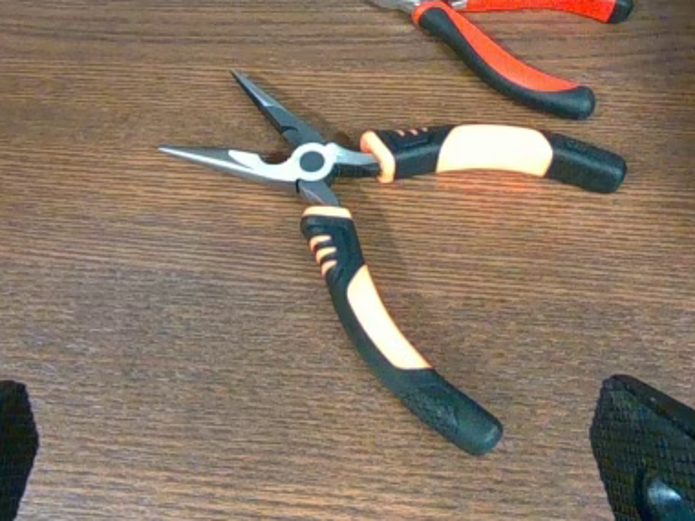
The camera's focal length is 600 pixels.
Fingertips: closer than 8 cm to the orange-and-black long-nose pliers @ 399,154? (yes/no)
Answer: No
